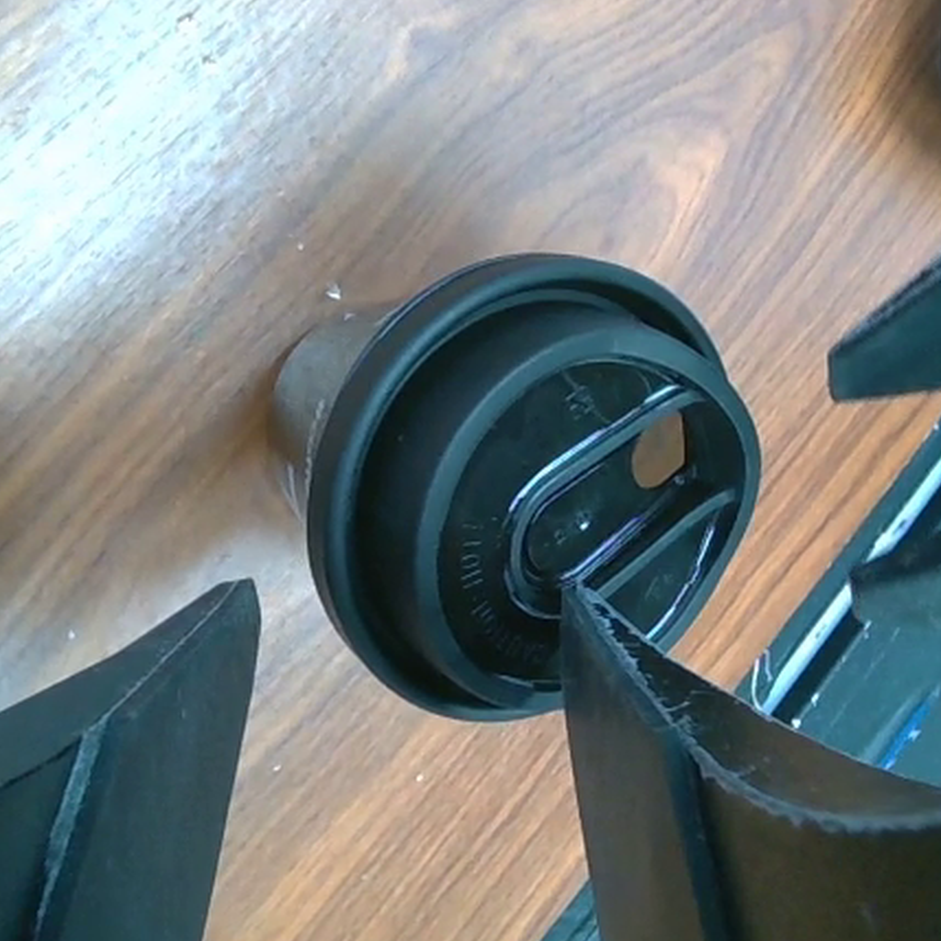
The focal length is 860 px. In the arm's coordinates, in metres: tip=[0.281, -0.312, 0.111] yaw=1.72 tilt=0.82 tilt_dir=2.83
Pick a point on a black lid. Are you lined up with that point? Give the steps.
Black lid: pixel (479, 485)
Going straight down, the gripper lands at: (405, 600)
Offset right in the picture ≈ 0.011 m
Offset up in the picture ≈ 0.020 m
Picture right, in the arm's axes = (cos(yaw), sin(yaw)) = (cos(1.72), sin(1.72)) = (-0.149, 0.989)
Picture up, in the arm's axes = (-sin(yaw), cos(yaw)) = (-0.989, -0.149)
Move = offset right * picture right + offset up * picture up = 0.011 * (-0.149, 0.989) + 0.020 * (-0.989, -0.149) = (-0.021, 0.008) m
Goal = tip + move = (0.281, -0.312) + (-0.021, 0.008) = (0.260, -0.304) m
Length of the move = sqrt((-0.021)^2 + 0.008^2) = 0.022 m
Lined up (within 0.02 m)? 0.022 >= 0.02, so no
